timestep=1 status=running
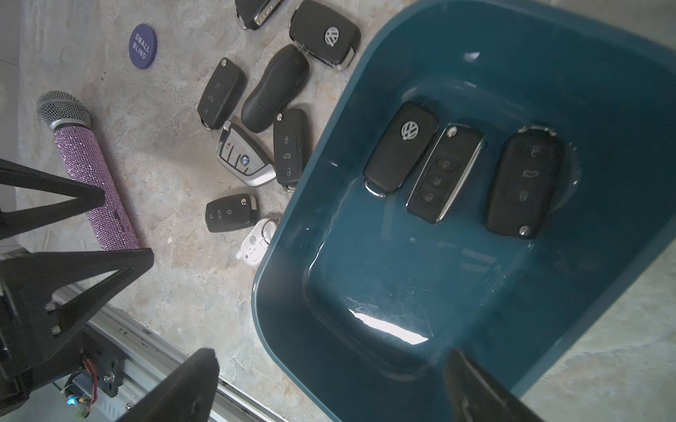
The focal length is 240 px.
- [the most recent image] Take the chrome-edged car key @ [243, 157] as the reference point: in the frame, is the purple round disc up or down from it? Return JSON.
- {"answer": "up"}
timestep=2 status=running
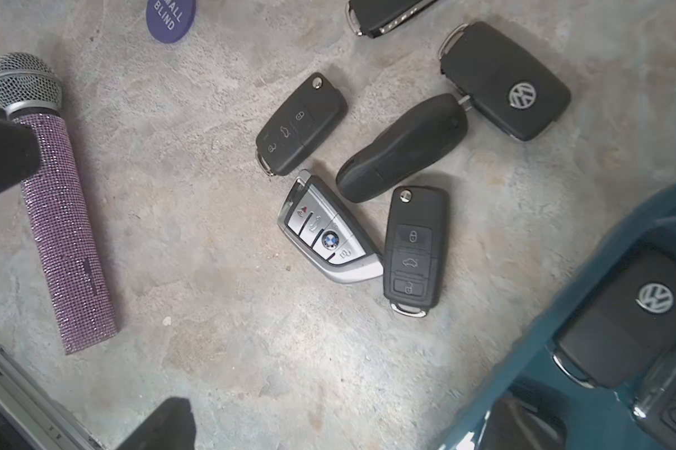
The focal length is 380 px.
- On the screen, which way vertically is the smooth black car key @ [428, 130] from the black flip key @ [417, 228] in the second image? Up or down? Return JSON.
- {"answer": "up"}
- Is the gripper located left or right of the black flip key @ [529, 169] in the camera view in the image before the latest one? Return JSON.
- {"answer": "left"}
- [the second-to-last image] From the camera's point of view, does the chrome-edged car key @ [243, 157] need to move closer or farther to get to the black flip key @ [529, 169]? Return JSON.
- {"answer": "closer"}
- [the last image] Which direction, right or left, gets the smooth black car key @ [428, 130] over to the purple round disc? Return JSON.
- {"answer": "left"}
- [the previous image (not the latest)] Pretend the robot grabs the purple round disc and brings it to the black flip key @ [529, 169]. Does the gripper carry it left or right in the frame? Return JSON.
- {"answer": "right"}
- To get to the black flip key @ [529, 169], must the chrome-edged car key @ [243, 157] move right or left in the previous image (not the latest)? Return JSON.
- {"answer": "right"}
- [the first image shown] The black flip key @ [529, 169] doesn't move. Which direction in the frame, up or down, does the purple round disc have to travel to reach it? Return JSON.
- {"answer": "down"}
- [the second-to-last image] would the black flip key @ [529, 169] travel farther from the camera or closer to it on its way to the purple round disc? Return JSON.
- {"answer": "farther"}
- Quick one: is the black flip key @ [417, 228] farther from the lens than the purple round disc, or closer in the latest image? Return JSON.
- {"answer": "closer"}
